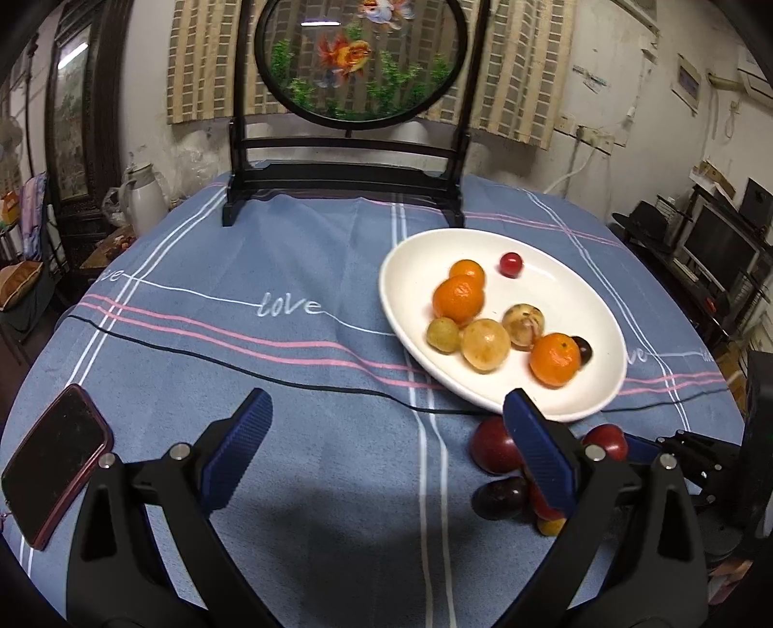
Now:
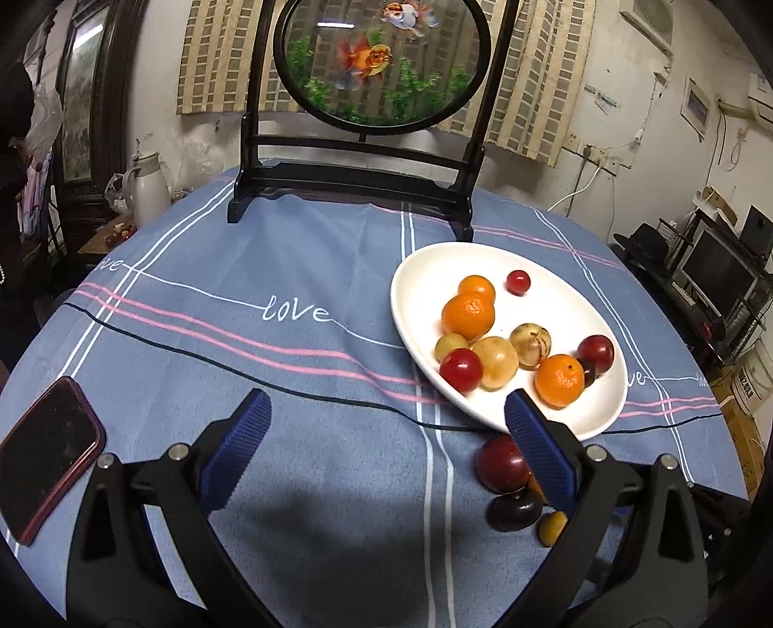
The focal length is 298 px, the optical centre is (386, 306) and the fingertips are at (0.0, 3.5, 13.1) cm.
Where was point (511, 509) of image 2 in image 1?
[508, 493]
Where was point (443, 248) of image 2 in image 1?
[432, 235]
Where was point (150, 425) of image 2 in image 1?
[155, 424]
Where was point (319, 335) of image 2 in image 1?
[311, 327]
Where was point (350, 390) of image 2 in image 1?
[344, 378]
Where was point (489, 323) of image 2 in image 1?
[479, 306]
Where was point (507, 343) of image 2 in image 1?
[497, 325]
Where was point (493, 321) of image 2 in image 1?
[482, 303]
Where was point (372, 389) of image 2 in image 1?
[365, 376]
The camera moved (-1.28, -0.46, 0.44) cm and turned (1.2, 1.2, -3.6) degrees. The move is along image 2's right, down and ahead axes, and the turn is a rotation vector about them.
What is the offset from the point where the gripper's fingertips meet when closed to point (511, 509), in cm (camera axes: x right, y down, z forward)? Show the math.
Same point in image 1: (508, 493)
Lens distortion: too large to triangulate
Depth ~ 13.1 cm
Right of the camera ~ 7.2 cm
Down from the camera ~ 11.8 cm
Offset = (right, down, depth) - fingertips = (7.2, 11.8, 13.1) - (0.0, 3.5, 13.1) = (7.2, 8.3, 0.0) cm
Between the fingers? no
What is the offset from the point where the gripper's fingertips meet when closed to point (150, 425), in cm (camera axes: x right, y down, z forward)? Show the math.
Same point in image 1: (155, 424)
Lens distortion: too large to triangulate
Depth ~ 14.2 cm
Right of the camera ~ -16.0 cm
Down from the camera ~ 8.1 cm
Offset = (right, down, depth) - fingertips = (-16.0, 8.1, 14.2) - (0.0, 3.5, 13.1) = (-16.0, 4.6, 1.1) cm
Between the fingers? no
